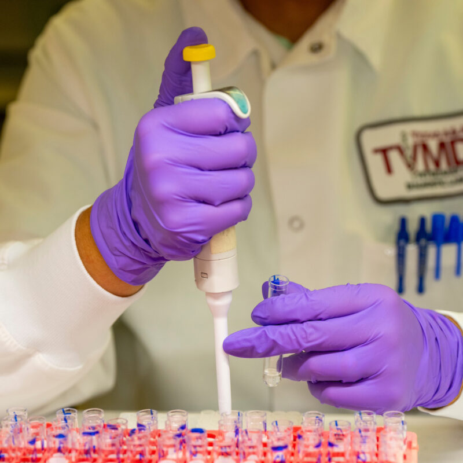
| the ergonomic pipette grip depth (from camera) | 23.8 inches |
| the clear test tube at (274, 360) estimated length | 3.0 inches |
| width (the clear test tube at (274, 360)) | 0.4 inches |
